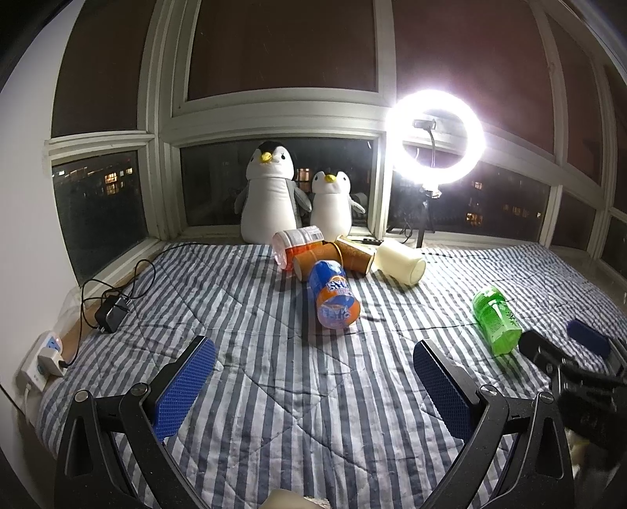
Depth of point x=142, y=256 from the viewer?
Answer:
roughly 0.60 m
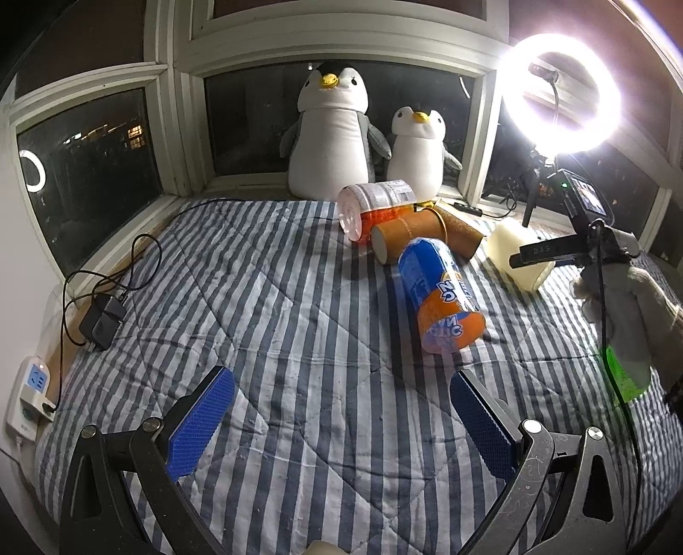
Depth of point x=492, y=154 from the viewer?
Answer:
roughly 0.49 m
